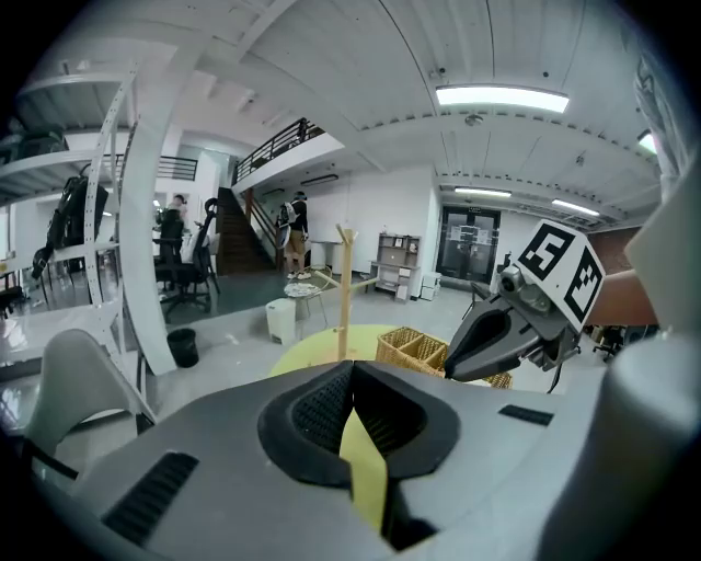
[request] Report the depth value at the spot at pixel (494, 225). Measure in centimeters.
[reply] About 398.1 cm from the camera.
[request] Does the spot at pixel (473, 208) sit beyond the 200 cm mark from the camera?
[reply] yes
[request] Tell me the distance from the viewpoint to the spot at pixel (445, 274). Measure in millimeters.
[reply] About 5061 mm from the camera.
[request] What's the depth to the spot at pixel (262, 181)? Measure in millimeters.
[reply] Estimated at 3792 mm.
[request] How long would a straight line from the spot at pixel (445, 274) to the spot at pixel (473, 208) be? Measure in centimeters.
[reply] Somewhere around 230.8 cm.
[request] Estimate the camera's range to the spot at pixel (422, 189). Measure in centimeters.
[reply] Close to 289.5 cm.
